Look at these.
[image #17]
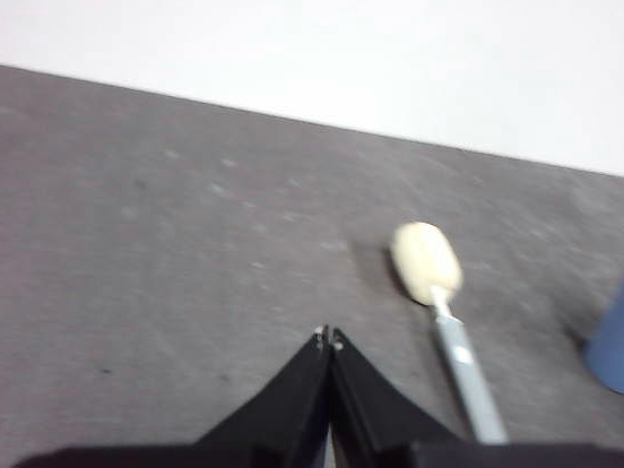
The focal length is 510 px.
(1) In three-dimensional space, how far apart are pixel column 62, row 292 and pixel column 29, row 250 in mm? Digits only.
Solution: 55
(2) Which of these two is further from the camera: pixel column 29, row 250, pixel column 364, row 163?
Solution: pixel column 364, row 163
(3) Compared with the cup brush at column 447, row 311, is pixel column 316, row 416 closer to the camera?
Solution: yes
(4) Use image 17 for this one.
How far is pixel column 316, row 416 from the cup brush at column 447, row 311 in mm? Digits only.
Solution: 351
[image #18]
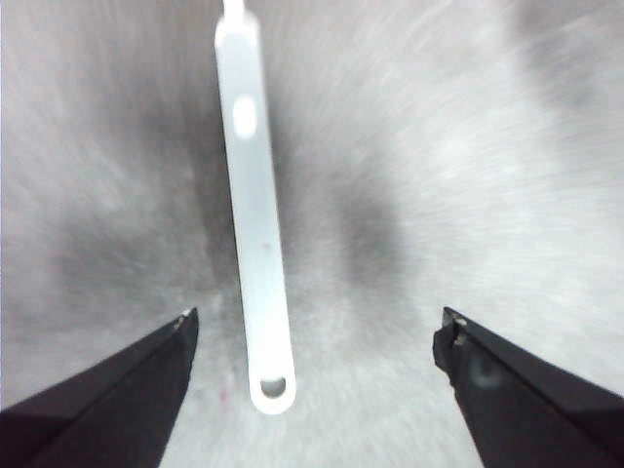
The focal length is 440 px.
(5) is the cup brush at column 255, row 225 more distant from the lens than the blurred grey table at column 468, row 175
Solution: no
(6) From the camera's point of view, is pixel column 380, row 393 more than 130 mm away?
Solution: yes
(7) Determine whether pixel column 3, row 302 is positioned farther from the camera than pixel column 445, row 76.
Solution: no
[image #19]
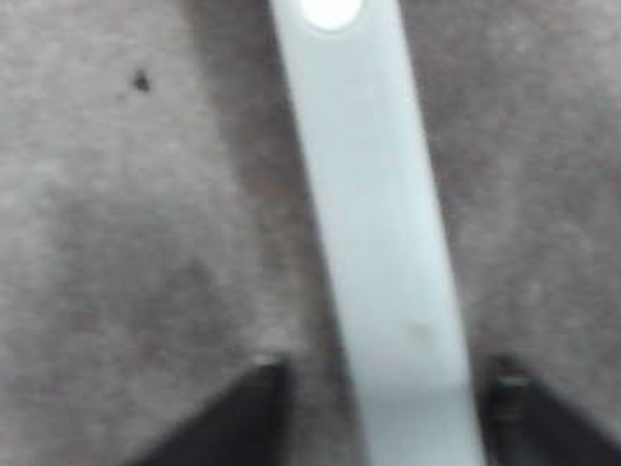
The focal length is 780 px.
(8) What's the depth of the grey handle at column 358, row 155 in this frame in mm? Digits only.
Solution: 116
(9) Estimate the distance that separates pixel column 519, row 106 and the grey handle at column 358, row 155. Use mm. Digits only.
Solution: 38
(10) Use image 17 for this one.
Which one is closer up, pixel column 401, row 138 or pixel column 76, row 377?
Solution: pixel column 76, row 377
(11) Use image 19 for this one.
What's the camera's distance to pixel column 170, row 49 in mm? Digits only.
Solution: 139
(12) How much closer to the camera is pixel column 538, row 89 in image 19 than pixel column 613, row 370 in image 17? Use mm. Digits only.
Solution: 297
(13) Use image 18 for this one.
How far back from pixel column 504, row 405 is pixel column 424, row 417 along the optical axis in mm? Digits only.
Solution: 114
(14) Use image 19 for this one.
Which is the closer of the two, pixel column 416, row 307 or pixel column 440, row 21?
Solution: pixel column 416, row 307
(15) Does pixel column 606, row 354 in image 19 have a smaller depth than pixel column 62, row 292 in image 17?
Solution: yes
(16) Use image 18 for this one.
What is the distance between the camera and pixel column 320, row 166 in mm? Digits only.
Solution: 216
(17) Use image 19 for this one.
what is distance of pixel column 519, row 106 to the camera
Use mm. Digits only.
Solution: 136
